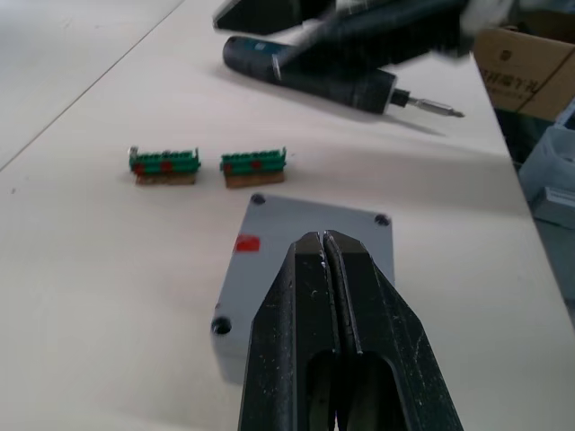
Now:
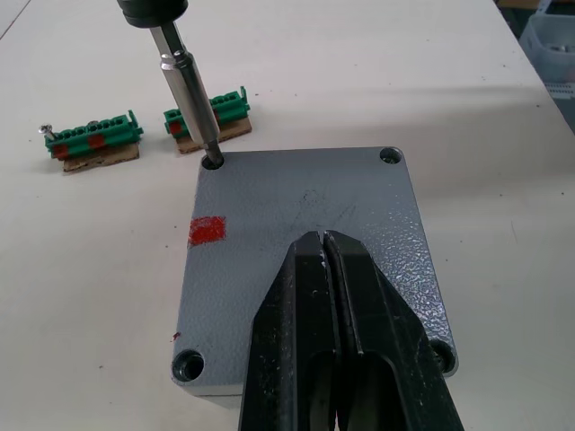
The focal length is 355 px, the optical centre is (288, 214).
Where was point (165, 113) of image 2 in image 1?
[222, 155]
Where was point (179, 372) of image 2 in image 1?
[215, 328]
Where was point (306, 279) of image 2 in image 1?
on the gripper
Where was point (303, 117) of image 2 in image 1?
[326, 179]
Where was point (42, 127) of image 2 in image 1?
[131, 149]
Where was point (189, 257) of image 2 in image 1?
[232, 259]
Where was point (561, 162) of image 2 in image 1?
[522, 253]
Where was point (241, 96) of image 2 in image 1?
[281, 154]
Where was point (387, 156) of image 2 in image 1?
[380, 219]
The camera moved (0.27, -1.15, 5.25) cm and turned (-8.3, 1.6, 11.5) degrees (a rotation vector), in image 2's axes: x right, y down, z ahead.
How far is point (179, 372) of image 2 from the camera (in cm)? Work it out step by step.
In image 1: (215, 328)
Lens distortion: small
Corrected for the turn = (215, 328) rotated by (8.3, -1.6, -11.5) degrees = (226, 287)
Parallax in y = 287 - 372 = -85 px
Pixels from centre = 287 - 214 = 73 px
Depth = (focal length * move down - pixels from centre * move ahead) / parallax = (355 * (-1.15) - 73 * 5.25) / (-85) = (-408.25 - 383.25) / (-85) = -791.5 / (-85) = 9.3 cm
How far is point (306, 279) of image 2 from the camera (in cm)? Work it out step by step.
In image 1: it moves with the camera, so can't triangulate
Estimated depth ~ 7.8 cm
